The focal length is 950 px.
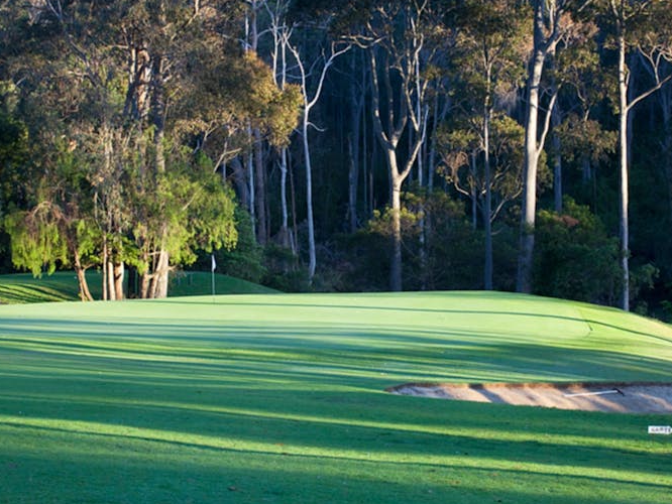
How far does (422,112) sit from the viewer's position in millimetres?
51884

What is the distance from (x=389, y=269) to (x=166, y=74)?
1265 centimetres

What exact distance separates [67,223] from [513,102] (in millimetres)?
27470

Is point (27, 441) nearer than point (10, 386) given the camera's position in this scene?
Yes

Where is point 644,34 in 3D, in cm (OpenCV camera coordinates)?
(1206, -851, 3712)

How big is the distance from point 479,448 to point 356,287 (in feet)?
115

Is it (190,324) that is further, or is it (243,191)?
(243,191)

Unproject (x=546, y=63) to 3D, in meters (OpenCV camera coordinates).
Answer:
(9.00, -8.09, 40.60)

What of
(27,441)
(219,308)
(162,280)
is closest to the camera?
(27,441)

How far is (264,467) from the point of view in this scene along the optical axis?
6165 millimetres

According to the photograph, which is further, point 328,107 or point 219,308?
point 328,107

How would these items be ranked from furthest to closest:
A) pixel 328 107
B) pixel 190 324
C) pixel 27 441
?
pixel 328 107
pixel 190 324
pixel 27 441

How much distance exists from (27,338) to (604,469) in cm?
1016

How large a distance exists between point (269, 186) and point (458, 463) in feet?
195

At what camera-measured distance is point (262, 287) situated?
128 ft

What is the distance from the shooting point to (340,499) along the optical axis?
5458 millimetres

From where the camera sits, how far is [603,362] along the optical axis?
13743 millimetres

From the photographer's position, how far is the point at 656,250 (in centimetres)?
4993

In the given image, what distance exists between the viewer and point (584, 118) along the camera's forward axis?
3962 centimetres

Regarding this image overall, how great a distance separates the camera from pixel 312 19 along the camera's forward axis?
39177 mm

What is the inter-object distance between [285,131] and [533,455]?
30.9 metres

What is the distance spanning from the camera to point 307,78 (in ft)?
224

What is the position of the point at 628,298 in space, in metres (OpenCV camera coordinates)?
(10.79, 1.73, 35.14)
